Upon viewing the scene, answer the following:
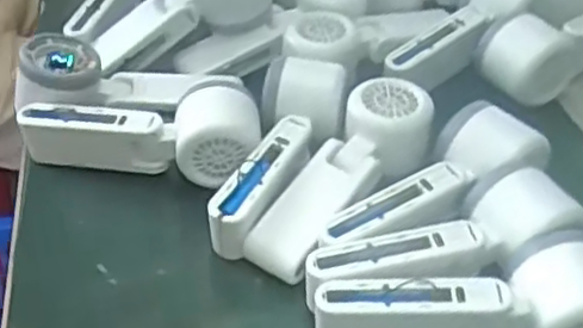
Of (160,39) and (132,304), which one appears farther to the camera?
(160,39)

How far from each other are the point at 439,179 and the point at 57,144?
0.26m

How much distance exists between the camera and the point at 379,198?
479 mm

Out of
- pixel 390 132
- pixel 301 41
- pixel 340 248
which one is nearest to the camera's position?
pixel 340 248

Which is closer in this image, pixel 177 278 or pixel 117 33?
pixel 177 278

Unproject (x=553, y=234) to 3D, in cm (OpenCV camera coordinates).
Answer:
(14.4, 3.9, 43.9)

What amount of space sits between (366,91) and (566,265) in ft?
0.60

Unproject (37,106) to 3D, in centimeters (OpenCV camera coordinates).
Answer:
(-17.6, -4.0, 53.4)

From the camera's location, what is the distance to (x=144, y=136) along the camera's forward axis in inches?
20.39

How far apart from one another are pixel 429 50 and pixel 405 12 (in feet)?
0.24

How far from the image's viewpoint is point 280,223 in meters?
0.48

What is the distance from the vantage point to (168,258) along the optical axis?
483 millimetres

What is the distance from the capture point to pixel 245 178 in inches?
19.08

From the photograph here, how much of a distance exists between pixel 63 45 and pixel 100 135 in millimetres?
90

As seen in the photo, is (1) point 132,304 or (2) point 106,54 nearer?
(1) point 132,304

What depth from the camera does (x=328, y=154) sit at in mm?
513

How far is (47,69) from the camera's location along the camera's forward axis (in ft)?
1.78

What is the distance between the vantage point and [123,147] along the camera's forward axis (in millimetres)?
523

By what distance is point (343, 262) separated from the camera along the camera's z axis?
0.44 metres

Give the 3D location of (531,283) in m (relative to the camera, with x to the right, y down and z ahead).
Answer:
(0.129, 0.064, 0.430)

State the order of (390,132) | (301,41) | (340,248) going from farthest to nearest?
(301,41) > (390,132) > (340,248)

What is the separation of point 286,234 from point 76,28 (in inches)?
11.03
